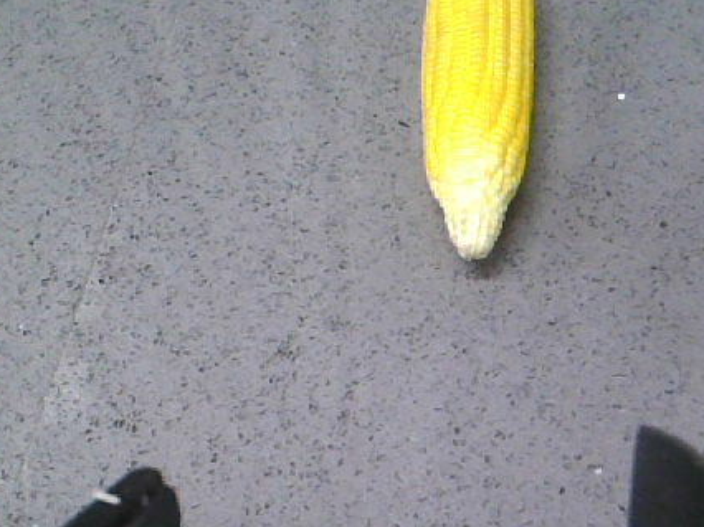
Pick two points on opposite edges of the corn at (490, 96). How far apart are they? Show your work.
True size: about 4.6 cm
Opposite edges: (422, 96), (532, 96)
Apparent size = 532 - 422 = 110 px
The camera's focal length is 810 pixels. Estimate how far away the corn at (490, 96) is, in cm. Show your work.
Distance from the camera = focal length * true size / apparent size = 810 * 4.6 / 110 = 33.9 cm
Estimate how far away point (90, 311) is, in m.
0.320
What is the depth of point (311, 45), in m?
0.414
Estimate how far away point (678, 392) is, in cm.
30.1
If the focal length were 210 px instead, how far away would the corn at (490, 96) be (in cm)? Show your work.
Distance from the camera = focal length * true size / apparent size = 210 * 4.6 / 110 = 8.8 cm
